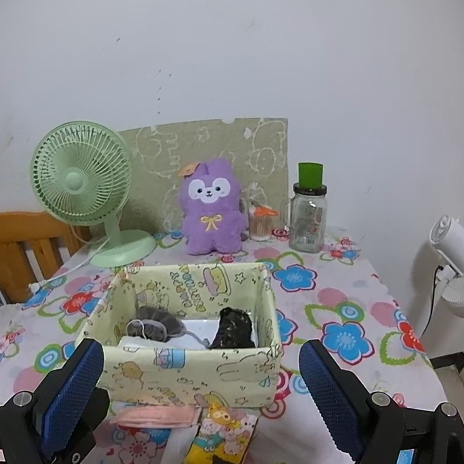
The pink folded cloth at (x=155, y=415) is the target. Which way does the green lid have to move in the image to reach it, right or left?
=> left
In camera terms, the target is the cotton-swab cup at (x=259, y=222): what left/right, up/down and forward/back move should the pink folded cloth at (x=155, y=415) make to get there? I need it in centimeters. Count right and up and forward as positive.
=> [+17.8, +25.2, +35.1]
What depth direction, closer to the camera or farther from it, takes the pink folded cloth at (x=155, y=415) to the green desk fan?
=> farther
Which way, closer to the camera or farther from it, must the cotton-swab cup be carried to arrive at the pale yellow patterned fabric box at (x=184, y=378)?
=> closer
